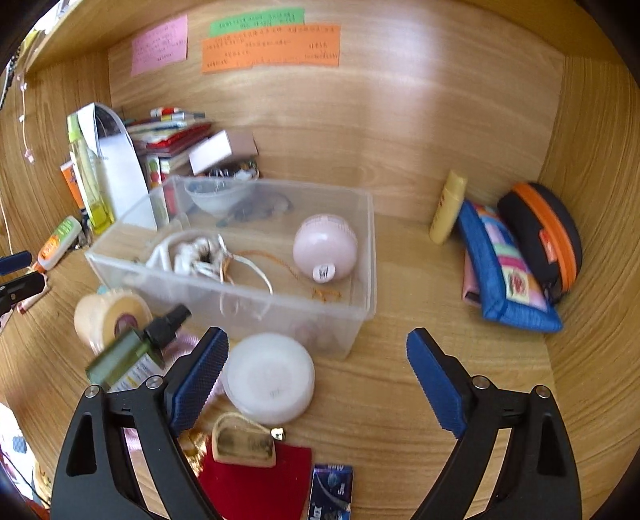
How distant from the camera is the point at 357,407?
163mm

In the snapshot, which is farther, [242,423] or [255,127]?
[255,127]

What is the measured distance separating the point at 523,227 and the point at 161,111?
545 millimetres

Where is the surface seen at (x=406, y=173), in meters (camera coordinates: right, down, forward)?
(0.126, -0.129, 0.312)

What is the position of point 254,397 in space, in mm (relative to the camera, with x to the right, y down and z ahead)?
(-39, 84, 139)

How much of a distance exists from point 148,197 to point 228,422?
25.1 centimetres

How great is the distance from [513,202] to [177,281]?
35.6cm

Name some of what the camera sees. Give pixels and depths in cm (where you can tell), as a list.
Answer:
- clear plastic bin [370, 256]
- pink round gadget [324, 248]: 21.6 cm
- white round puck [268, 378]: 14.9 cm
- cluttered bench [400, 360]: 19.3 cm

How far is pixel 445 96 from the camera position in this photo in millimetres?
226

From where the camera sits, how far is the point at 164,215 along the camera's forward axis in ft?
0.896

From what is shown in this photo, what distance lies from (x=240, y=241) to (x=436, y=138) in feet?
0.954

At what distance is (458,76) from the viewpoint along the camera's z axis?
0.201 metres

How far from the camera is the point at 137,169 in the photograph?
0.248 metres

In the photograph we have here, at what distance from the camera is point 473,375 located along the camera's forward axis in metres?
0.177

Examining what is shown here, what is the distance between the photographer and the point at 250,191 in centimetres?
27.0

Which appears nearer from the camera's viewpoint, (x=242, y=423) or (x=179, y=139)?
(x=242, y=423)

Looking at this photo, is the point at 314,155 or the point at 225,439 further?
the point at 314,155

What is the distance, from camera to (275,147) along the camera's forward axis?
0.330 meters
